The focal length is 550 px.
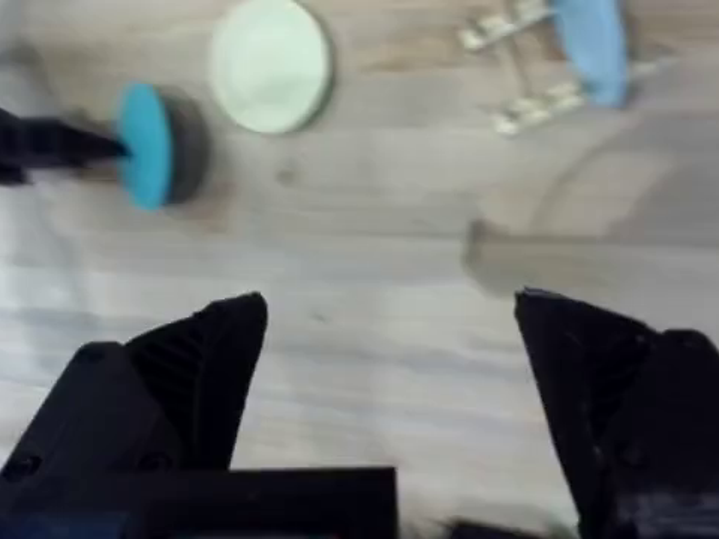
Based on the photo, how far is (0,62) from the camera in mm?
598

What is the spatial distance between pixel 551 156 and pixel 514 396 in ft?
0.644

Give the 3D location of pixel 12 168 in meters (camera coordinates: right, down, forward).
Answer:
(-0.309, -0.091, 0.504)

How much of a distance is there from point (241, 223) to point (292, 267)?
6.5 centimetres

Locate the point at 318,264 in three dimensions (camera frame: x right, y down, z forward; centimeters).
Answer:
(-3.7, -0.5, 49.8)

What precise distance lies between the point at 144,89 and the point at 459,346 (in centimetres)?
37.5

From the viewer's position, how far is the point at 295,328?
51.6 cm

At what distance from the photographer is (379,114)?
45.8 cm

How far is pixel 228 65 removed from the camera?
496 mm

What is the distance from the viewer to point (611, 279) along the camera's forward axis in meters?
0.410

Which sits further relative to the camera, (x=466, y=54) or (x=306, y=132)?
(x=306, y=132)

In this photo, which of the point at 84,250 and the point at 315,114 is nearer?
the point at 315,114

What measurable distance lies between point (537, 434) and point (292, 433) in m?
0.228

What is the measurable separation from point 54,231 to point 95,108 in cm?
14.3

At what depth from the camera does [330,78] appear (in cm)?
46.9

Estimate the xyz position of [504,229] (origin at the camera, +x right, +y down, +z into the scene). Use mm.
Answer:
(116, -32, 434)

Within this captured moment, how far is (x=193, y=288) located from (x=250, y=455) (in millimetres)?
177

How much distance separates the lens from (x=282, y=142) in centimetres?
49.4

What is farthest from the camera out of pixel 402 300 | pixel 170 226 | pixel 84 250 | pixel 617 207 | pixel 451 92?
pixel 84 250

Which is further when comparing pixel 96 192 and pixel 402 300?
pixel 96 192

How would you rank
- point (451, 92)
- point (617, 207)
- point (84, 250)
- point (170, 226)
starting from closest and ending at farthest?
point (617, 207), point (451, 92), point (170, 226), point (84, 250)

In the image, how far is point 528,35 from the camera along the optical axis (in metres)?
0.408

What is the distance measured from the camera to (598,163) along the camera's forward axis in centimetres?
40.3
